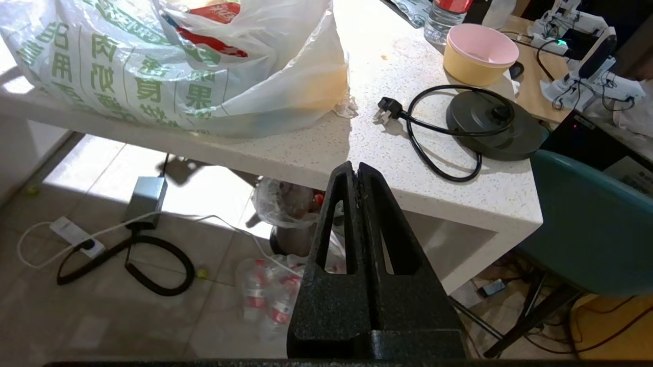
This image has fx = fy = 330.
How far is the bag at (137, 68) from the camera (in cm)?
35.1
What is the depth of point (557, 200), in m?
0.591
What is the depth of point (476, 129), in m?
0.456
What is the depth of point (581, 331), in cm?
117.1
